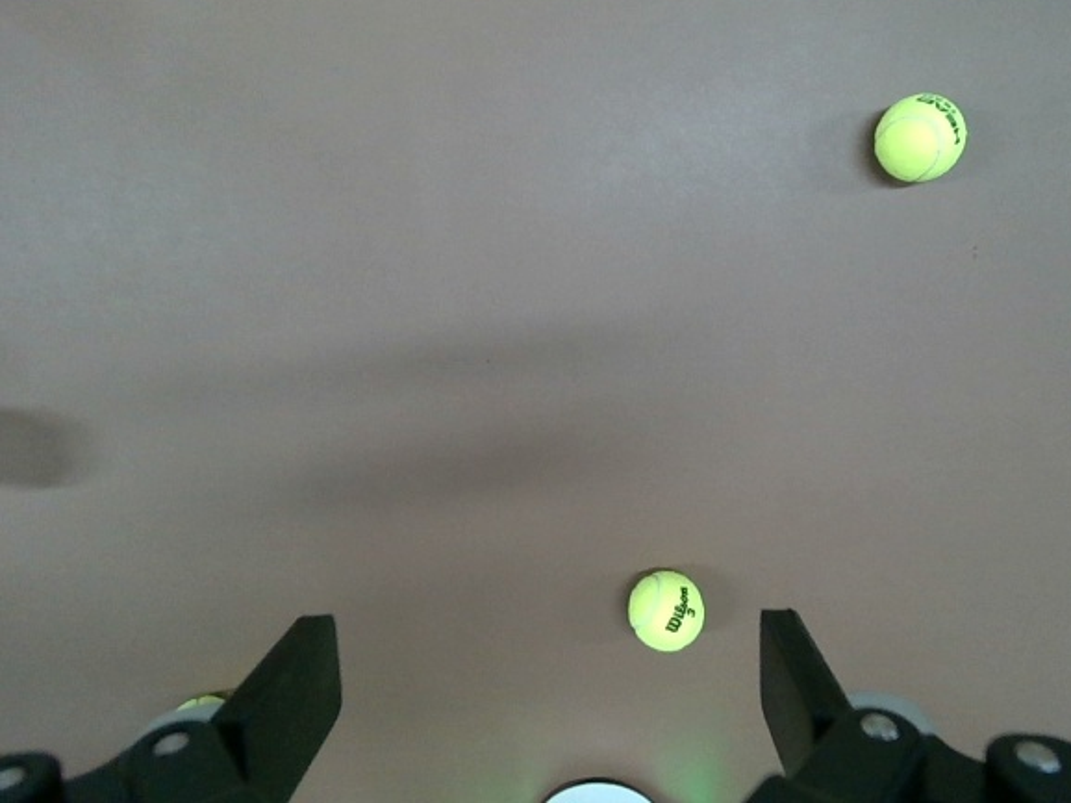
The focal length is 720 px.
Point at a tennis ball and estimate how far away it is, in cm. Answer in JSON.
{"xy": [919, 136], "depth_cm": 54.5}
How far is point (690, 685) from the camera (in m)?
0.699
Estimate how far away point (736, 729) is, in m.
0.708
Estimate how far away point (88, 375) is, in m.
0.650
